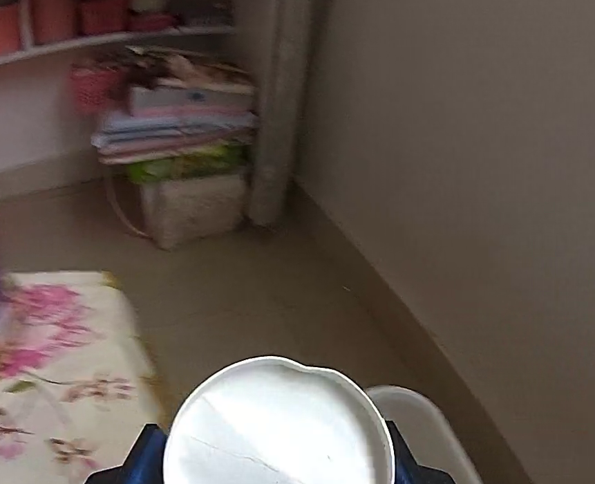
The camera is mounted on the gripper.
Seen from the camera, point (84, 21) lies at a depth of 0.809 meters.
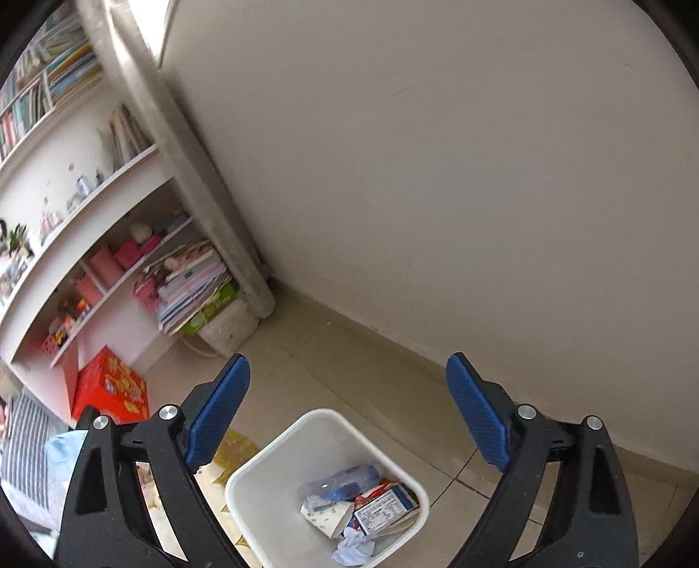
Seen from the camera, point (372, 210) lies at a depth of 0.395 meters.
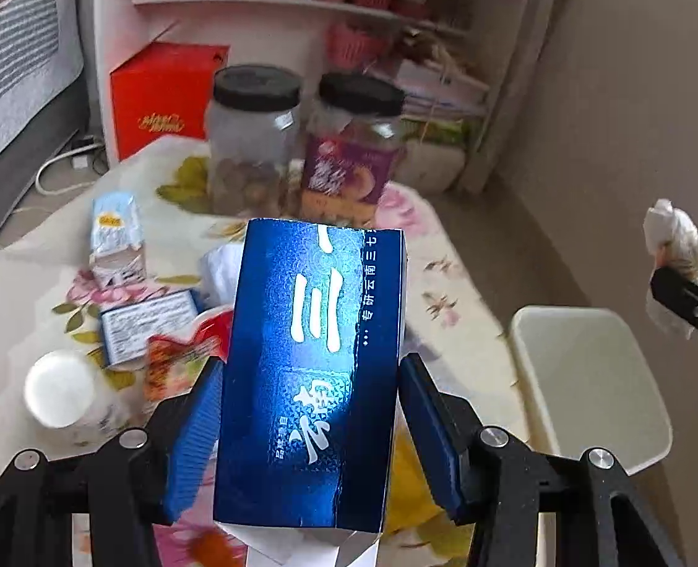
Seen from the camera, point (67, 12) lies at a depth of 0.607 meters.
